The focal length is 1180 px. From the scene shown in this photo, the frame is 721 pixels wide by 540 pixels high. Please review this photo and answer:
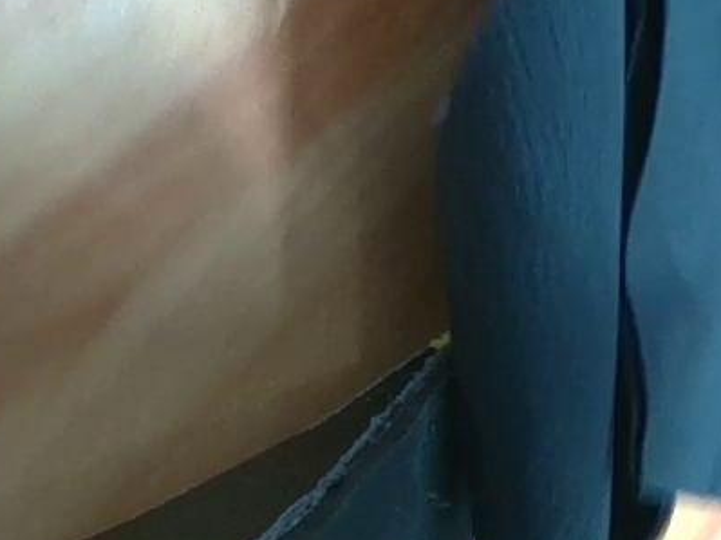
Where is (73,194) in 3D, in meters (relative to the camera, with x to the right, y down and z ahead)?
(-0.024, -0.007, 0.113)

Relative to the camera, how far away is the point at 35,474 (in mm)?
121

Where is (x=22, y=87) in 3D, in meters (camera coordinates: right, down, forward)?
(-0.027, -0.015, 0.107)

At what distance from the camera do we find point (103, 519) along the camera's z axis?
5.03 inches

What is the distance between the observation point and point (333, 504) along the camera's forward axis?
9.5 cm

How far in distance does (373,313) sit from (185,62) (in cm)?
4.0

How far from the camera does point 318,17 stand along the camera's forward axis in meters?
0.123

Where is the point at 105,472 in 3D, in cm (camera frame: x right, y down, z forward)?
(-2.3, 1.9, 12.6)

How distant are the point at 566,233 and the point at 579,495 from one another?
0.031m

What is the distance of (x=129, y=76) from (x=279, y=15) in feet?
0.054

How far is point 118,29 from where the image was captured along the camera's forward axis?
0.110 metres

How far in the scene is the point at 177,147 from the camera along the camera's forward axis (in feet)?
0.388

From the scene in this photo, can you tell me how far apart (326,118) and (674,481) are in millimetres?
75

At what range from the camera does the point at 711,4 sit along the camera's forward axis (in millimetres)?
155

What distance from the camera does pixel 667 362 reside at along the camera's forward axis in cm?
16.0

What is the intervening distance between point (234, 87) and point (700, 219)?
74mm

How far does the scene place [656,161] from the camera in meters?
0.153
